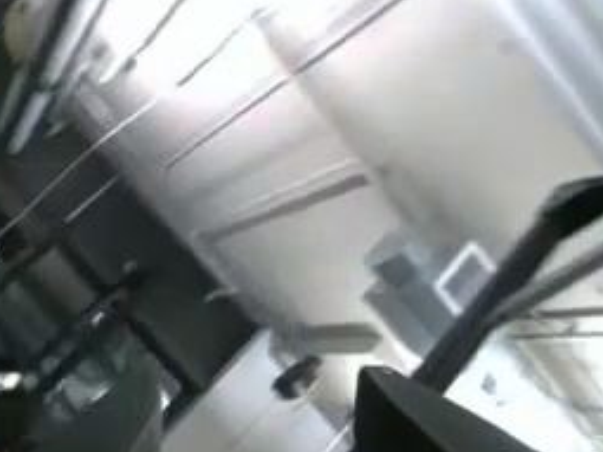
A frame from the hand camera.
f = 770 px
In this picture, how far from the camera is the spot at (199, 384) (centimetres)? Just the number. 489
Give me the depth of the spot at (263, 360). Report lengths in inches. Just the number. 198
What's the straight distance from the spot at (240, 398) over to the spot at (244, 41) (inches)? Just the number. 99
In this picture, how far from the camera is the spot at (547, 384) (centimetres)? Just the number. 387
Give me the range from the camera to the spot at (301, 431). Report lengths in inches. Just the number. 201
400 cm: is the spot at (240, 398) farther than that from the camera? Yes.
